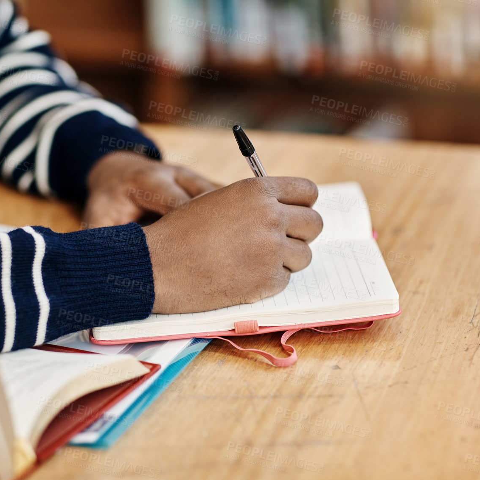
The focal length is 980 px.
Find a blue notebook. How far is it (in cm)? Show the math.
Location: (141, 394)
Endpoints: (70, 443), (206, 339)
Size in the image = sqrt((206 - 70)**2 + (443 - 339)**2) = 171 px
Real size ~ 10.5 cm
Distance = focal length * real size / size in the image = 980 * 10.5 / 171 = 60.2 cm
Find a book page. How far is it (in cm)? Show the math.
Location: (55, 383)
Endpoints: (7, 397), (139, 362)
Size in the image = sqrt((139 - 7)**2 + (397 - 362)**2) = 137 px
Real size ~ 7.9 cm
Distance = focal length * real size / size in the image = 980 * 7.9 / 137 = 56.5 cm
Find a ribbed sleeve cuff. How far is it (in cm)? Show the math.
Location: (96, 277)
Endpoints: (49, 301), (148, 252)
Size in the image = sqrt((148 - 49)**2 + (301 - 252)**2) = 110 px
Real size ~ 7.0 cm
Distance = focal length * real size / size in the image = 980 * 7.0 / 110 = 62.4 cm
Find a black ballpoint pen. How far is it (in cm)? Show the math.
Location: (248, 151)
Endpoints: (234, 125), (262, 177)
Size in the image = sqrt((262 - 234)**2 + (177 - 125)**2) = 59 px
Real size ~ 4.0 cm
Distance = focal length * real size / size in the image = 980 * 4.0 / 59 = 66.4 cm
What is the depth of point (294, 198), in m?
0.655
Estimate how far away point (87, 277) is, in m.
0.626
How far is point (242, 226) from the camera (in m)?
0.635
